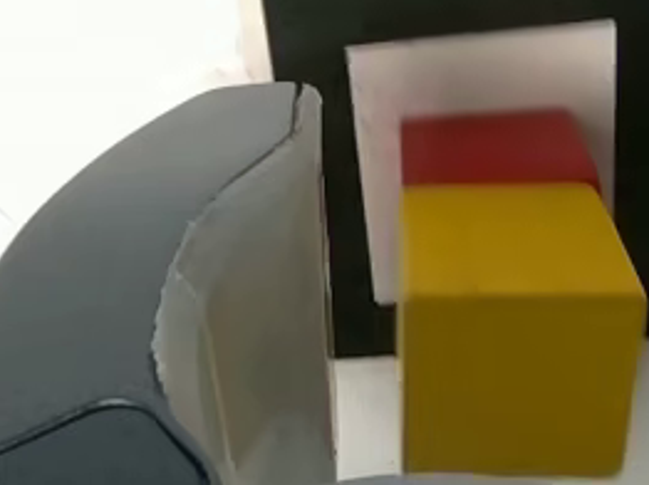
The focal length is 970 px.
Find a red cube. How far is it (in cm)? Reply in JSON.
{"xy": [501, 149], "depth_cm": 21.2}
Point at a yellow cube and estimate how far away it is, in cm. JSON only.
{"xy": [518, 327], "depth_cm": 16.5}
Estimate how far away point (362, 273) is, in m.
0.25
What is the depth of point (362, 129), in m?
0.23
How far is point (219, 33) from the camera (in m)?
0.23
